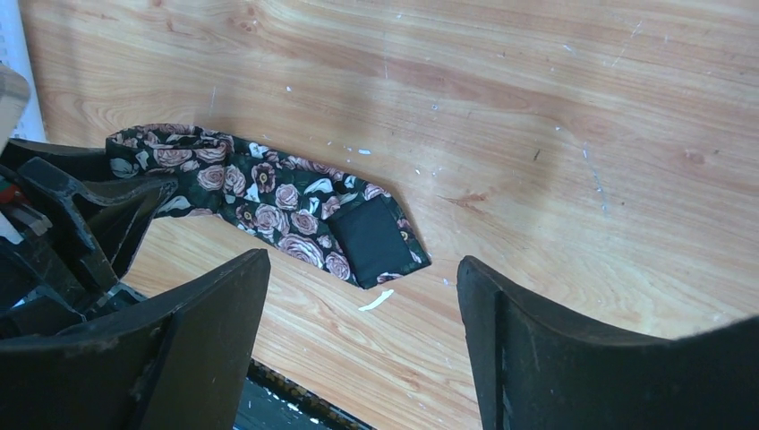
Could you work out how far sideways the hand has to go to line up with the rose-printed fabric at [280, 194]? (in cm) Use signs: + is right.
-6.2

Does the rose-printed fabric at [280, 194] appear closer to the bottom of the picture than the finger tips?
no

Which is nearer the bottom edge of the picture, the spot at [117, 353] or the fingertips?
the spot at [117, 353]

